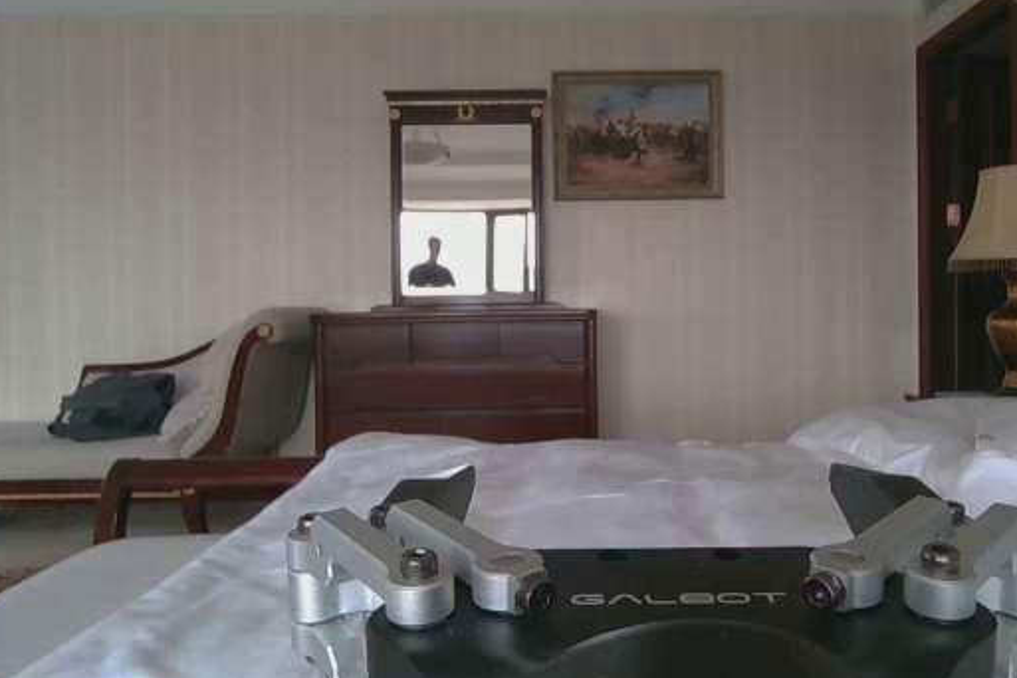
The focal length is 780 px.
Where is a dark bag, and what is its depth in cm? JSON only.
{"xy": [121, 405], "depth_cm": 304.6}
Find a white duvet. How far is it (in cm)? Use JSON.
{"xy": [193, 677], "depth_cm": 63.7}
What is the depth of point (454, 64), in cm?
365.0
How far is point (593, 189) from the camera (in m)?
3.677
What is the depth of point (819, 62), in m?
3.731
